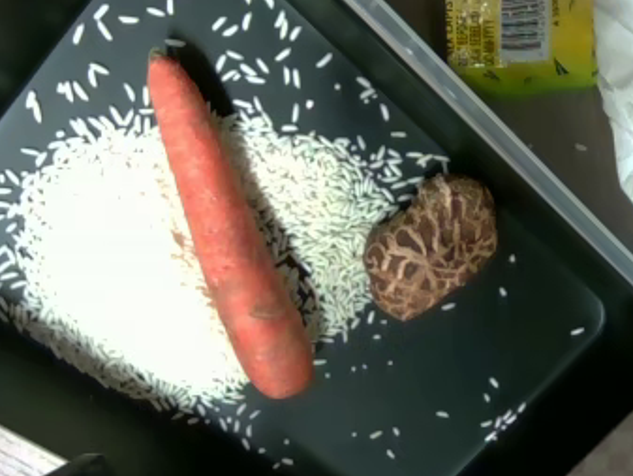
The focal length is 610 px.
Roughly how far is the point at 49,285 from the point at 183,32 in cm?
11.1

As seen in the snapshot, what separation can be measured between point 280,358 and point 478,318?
0.093 m

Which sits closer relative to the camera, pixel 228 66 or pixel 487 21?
pixel 487 21

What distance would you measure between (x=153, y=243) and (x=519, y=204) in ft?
0.489

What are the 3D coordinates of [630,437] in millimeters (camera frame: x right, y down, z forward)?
(165, 105, 296)

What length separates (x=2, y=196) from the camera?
0.246 m

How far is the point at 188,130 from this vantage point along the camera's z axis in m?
0.220

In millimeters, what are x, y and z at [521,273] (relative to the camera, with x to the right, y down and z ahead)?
(92, 16, 264)

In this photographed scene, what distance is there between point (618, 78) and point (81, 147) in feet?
0.669

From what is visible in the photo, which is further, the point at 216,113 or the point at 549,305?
the point at 549,305

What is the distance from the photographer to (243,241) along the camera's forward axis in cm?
23.1

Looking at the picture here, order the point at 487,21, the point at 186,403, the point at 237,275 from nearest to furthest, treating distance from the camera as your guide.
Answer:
the point at 487,21, the point at 237,275, the point at 186,403

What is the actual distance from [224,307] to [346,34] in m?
0.111

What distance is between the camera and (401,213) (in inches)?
9.93

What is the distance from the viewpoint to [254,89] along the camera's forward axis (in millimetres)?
237

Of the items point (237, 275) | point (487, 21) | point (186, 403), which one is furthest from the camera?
point (186, 403)

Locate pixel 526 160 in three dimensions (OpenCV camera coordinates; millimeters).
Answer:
(58, -21, 162)

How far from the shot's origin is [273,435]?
0.283m

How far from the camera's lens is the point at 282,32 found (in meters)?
0.232

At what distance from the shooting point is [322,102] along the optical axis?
0.239 metres

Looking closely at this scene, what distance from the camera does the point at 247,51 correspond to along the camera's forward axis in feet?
0.764

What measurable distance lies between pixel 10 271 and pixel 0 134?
0.173 ft

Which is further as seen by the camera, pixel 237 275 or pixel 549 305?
pixel 549 305
